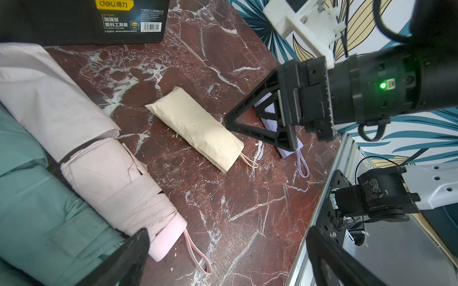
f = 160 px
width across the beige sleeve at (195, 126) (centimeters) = 6.2
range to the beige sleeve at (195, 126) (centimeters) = 27.2
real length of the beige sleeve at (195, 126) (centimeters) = 15.8
